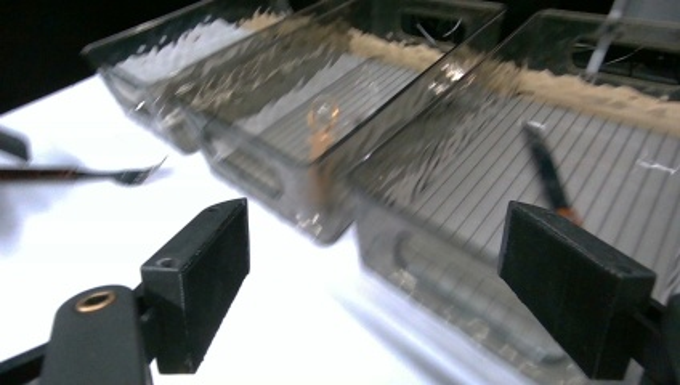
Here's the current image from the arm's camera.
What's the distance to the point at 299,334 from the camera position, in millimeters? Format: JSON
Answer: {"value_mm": 202}
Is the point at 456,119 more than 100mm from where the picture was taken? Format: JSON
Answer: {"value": true}
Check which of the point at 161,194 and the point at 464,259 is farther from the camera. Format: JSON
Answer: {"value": "point at 161,194"}
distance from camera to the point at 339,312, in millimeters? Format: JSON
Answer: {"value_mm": 209}
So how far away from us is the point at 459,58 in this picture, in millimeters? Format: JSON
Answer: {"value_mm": 274}
